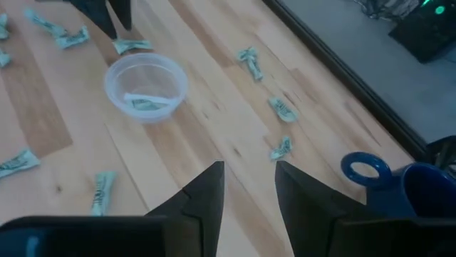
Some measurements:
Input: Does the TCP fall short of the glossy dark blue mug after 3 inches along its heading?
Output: Yep
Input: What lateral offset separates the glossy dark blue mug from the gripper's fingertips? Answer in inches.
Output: 8.2 inches to the right
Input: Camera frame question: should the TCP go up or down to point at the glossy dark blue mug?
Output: Down
